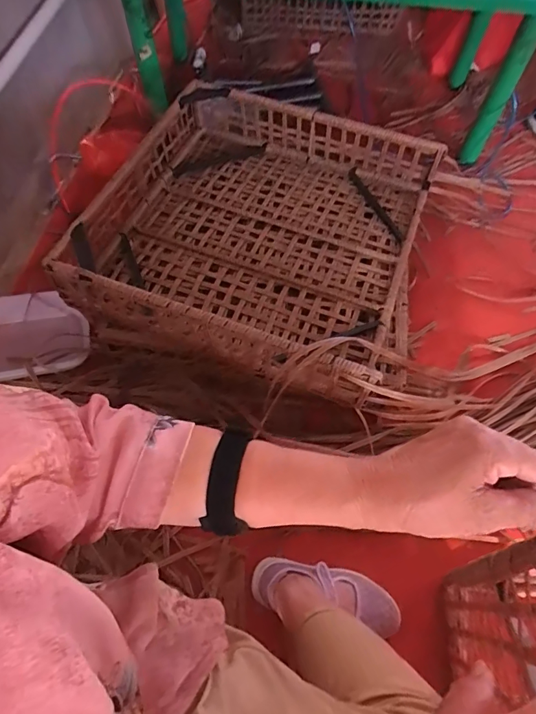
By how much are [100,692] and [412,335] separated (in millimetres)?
919

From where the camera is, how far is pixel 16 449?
0.232 meters

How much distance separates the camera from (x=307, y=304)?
852 millimetres

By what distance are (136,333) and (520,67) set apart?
45.35 inches

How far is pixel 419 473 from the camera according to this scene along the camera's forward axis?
267 mm

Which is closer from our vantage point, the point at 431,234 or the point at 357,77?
the point at 431,234

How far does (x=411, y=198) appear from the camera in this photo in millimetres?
1005

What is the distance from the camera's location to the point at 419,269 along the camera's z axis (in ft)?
3.535

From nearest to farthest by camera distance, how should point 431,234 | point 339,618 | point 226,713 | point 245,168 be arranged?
point 226,713
point 339,618
point 245,168
point 431,234

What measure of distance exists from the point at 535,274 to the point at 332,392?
73.7cm

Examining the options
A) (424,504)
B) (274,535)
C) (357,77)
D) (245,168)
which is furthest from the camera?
(357,77)

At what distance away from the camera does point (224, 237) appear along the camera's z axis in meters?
0.897

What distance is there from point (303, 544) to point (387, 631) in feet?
0.618

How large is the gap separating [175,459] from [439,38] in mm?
1713

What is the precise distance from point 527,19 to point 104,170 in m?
1.051

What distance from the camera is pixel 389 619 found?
708 mm

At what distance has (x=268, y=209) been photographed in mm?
943

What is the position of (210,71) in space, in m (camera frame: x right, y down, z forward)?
(-0.169, -0.845, 1.261)

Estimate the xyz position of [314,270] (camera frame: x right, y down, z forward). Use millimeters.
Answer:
(97, -182, 891)

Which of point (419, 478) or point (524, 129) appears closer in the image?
point (419, 478)

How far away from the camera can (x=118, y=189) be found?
0.812 meters

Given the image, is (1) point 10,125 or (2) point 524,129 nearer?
(1) point 10,125

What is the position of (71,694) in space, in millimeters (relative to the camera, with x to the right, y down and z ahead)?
(-96, 166, 209)
